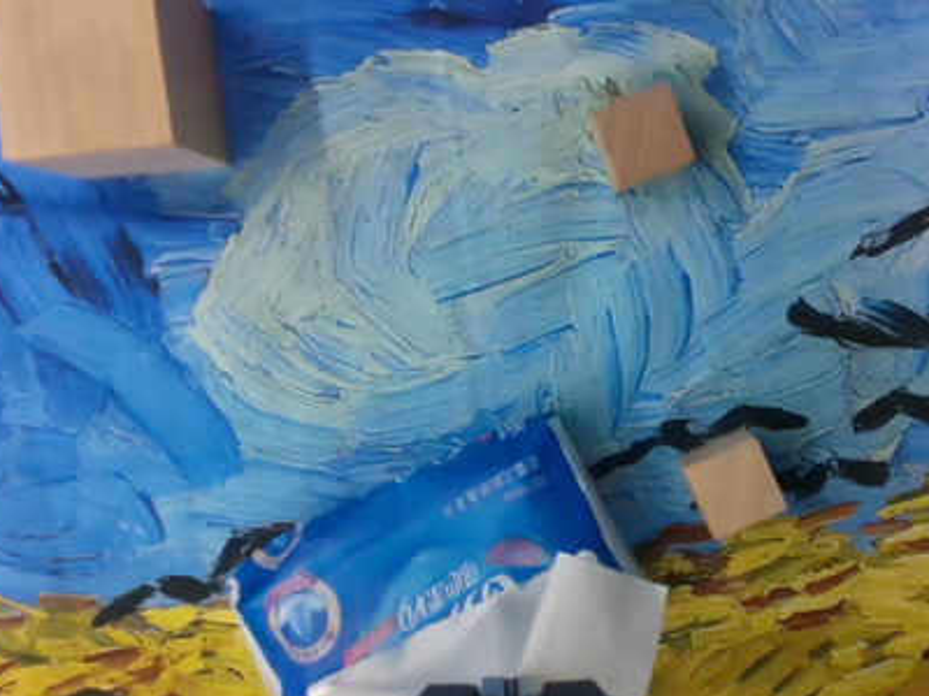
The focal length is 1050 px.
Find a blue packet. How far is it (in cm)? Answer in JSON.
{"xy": [454, 534], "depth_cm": 37.7}
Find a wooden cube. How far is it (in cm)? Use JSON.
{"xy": [101, 61], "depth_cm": 35.1}
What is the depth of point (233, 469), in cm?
42.3
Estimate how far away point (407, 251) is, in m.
0.412
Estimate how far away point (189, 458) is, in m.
0.422
